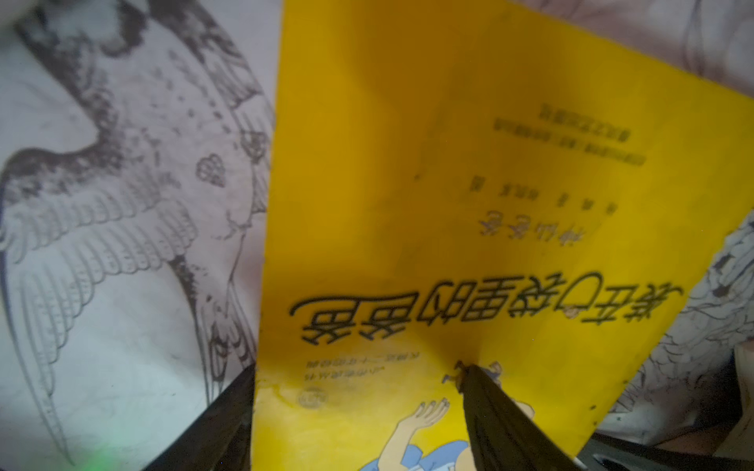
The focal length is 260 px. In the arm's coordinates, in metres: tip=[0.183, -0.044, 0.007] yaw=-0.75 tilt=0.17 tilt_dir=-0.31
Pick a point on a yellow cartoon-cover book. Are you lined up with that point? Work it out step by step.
Yellow cartoon-cover book: at (407, 163)
Going straight down, the gripper lands at: (365, 380)
Gap right in the picture ~ 0.010 m
Gap up in the picture ~ 0.073 m
Picture right, in the arm's axes = (cos(yaw), sin(yaw)) = (cos(-0.75), sin(-0.75)) = (0.732, -0.682)
Picture up, in the arm's axes = (-sin(yaw), cos(yaw)) = (0.682, 0.732)
Move = gap right * picture right + gap up * picture up = 0.010 * (0.732, -0.682) + 0.073 * (0.682, 0.732) = (0.057, 0.047) m
New position = tip + move = (0.183, -0.044) + (0.057, 0.047) = (0.240, 0.003) m
Length of the move = sqrt(0.057**2 + 0.047**2) = 0.074 m
Lined up (within 0.02 m)? 0.074 >= 0.02, so no
